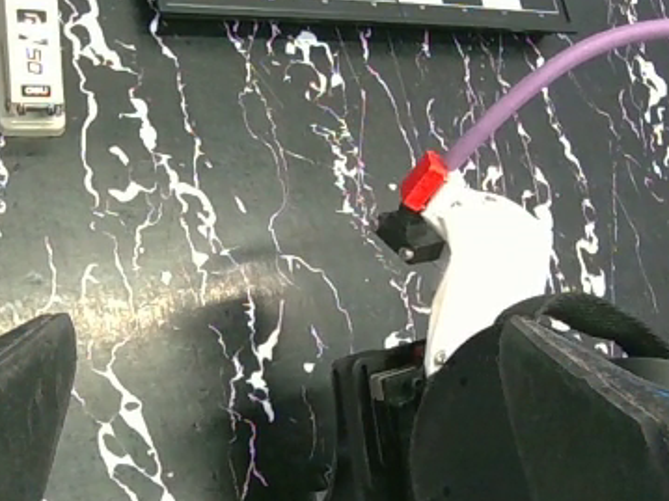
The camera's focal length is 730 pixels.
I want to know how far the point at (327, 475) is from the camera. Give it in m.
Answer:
About 0.385 m.
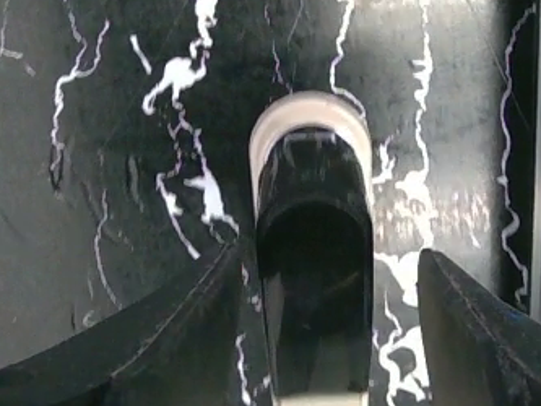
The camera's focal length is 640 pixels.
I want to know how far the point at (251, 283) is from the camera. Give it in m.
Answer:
About 0.215 m.
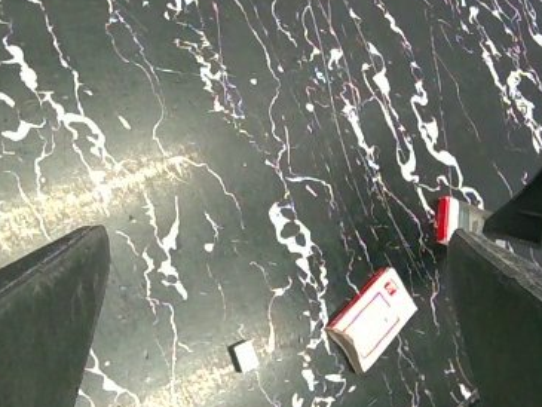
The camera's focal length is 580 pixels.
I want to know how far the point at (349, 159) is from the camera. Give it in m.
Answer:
About 0.447 m.
